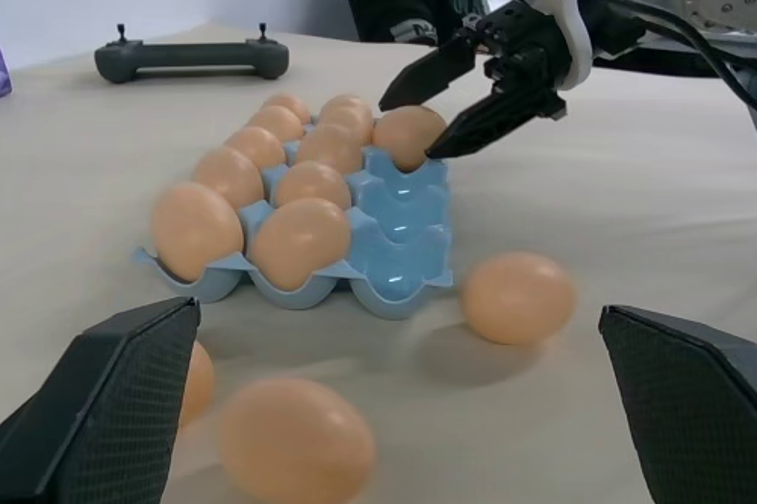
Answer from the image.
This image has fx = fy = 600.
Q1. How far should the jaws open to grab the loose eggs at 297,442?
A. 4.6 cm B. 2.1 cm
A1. A

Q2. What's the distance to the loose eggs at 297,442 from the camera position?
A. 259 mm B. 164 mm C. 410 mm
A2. B

